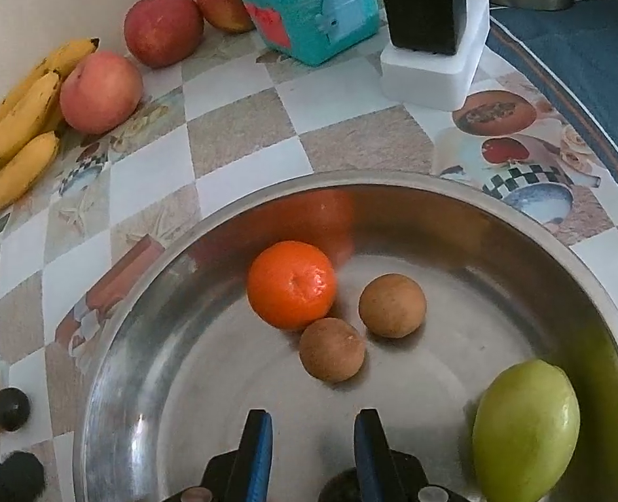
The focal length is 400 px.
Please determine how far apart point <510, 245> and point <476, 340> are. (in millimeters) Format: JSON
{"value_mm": 42}
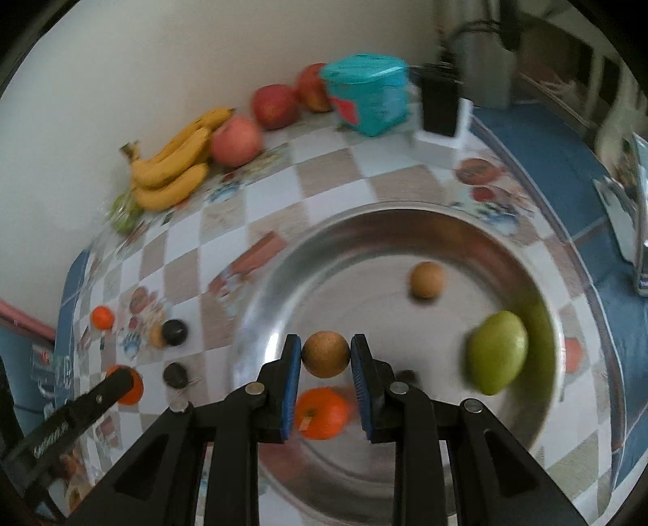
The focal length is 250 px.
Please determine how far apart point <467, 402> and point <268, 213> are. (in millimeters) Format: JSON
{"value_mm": 243}
